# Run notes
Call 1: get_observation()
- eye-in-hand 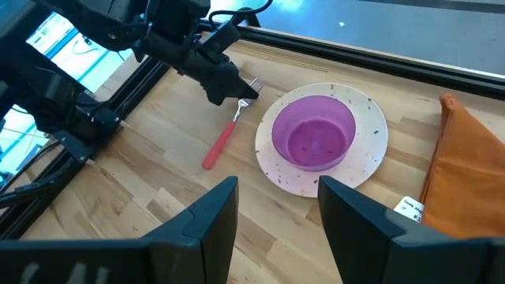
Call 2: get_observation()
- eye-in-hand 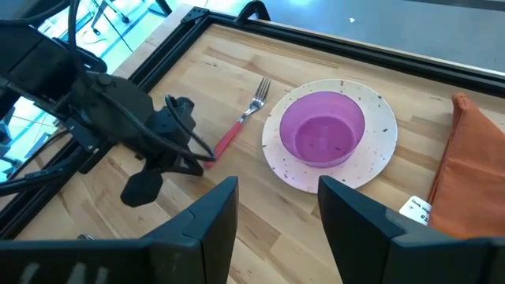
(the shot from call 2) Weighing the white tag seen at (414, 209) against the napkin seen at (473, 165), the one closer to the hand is the white tag.
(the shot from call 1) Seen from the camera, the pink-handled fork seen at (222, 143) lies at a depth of 48.5 cm.
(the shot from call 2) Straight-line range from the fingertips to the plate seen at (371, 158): 30.5 cm.
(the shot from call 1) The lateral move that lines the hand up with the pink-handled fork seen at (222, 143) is 7.5 cm left.
